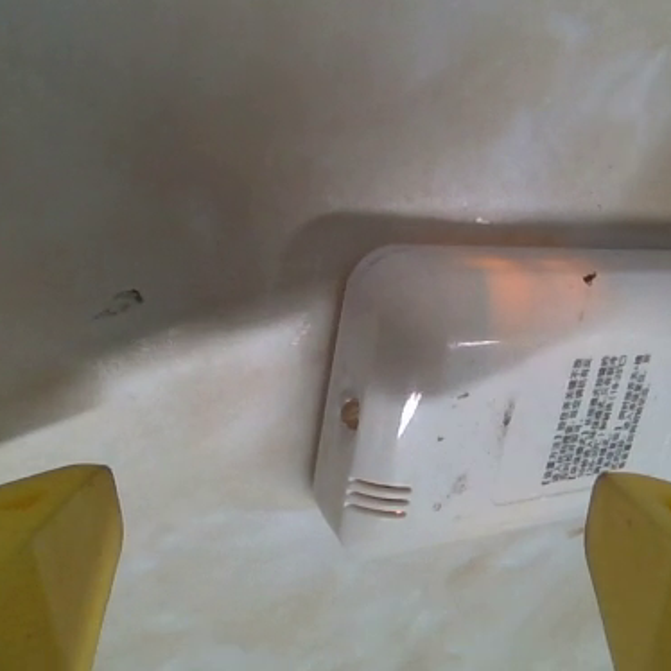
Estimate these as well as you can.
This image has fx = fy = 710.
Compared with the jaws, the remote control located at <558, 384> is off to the right.
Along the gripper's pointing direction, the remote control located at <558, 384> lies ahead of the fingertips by 0.029 m.
